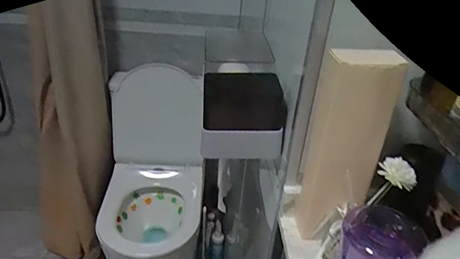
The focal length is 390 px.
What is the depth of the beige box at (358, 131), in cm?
51.5
